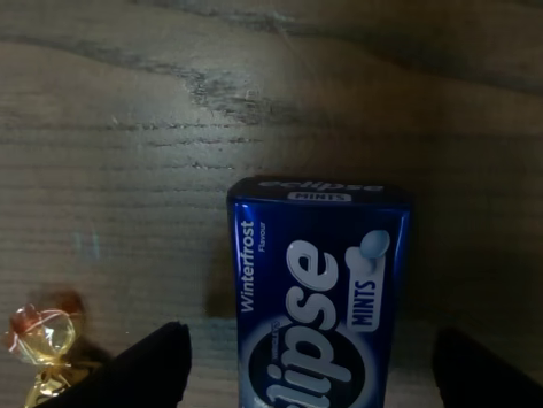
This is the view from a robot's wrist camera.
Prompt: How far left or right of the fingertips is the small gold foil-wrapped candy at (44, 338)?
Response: 7.5 cm to the left

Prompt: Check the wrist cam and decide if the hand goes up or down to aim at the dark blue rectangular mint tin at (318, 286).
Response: up

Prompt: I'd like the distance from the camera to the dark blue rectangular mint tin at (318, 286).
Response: 7.6 cm

